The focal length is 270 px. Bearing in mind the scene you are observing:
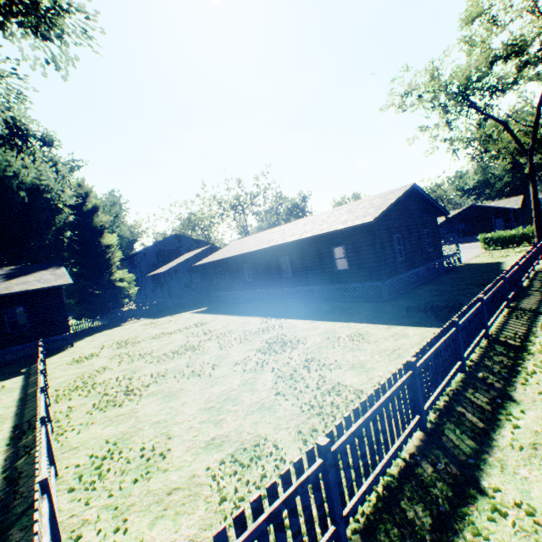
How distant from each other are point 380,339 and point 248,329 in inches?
290

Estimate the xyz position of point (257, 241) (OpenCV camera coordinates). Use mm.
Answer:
(-1203, -2678, 24844)

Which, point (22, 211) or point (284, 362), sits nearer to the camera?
point (284, 362)

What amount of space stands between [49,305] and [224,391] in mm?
17652

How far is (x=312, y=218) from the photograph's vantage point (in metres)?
23.3

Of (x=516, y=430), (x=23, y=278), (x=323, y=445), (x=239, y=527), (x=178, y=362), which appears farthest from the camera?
(x=23, y=278)

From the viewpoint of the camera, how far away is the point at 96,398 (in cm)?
905

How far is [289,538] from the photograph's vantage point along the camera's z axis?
3381mm

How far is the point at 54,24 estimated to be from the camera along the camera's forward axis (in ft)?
53.9

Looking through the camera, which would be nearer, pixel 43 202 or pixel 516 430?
pixel 516 430

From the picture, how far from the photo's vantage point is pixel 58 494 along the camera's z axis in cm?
489

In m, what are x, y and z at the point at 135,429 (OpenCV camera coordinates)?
(-3.29, 3.87, 6.61)

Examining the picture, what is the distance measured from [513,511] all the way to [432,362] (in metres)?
2.44

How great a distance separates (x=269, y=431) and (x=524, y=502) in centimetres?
388

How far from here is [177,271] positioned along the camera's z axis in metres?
31.7

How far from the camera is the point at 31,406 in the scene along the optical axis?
369 inches

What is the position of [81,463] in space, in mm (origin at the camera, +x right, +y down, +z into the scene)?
(-3964, 4035, 5676)

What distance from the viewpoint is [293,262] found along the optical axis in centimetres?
2031

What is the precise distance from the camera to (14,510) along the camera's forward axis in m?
4.72

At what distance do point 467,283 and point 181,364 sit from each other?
53.3ft

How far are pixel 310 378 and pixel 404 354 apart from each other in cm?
291

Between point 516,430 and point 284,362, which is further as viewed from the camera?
point 284,362

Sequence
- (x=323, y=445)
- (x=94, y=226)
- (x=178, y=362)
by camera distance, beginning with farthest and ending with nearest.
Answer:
(x=94, y=226)
(x=178, y=362)
(x=323, y=445)
